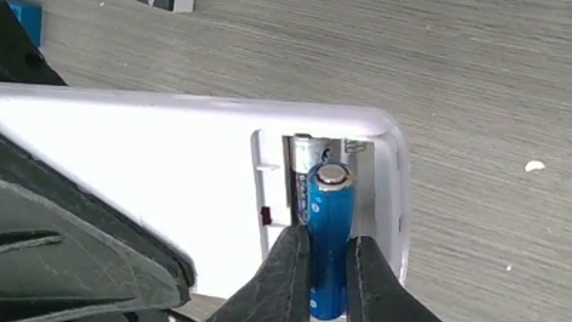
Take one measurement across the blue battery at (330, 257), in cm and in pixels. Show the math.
True span ≈ 3.6 cm
Opposite edges: (330, 159), (330, 319)
Span in the image = 319 - 159 = 160 px
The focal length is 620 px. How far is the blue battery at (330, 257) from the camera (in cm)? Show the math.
Depth = focal length * true span / span in the image = 620 * 3.6 / 160 = 13.9 cm
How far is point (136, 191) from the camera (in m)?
0.159
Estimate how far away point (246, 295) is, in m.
0.100
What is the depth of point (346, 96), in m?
0.380
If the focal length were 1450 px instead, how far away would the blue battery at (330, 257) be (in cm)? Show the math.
Depth = focal length * true span / span in the image = 1450 * 3.6 / 160 = 32.6 cm
